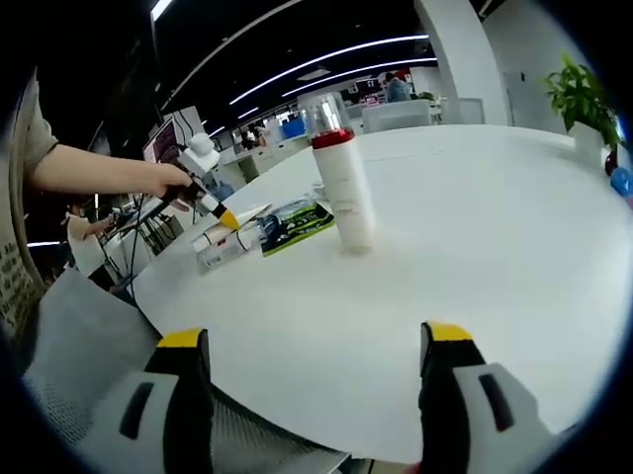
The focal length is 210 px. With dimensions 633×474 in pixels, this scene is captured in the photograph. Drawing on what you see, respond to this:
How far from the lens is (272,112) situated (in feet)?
15.749

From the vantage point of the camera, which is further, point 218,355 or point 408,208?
point 408,208

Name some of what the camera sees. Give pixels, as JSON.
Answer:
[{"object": "worktop", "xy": [514, 237]}]

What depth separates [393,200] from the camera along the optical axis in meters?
0.298

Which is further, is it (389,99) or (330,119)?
(389,99)

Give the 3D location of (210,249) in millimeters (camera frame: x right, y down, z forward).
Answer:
(-164, 20, 297)

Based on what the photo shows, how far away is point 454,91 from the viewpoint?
5.071 ft

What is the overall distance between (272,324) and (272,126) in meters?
3.049

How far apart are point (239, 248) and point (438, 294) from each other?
270mm

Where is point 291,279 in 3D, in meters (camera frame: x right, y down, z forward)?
(-0.025, 0.047, 0.224)

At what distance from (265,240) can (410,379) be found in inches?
10.67

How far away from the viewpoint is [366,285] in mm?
182

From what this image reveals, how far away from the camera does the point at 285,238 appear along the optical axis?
0.301m

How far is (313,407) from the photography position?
103 millimetres

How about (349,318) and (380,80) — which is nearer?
(349,318)

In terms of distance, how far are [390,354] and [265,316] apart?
0.396 ft

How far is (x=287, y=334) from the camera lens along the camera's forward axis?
0.536 ft

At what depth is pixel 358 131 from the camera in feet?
6.864
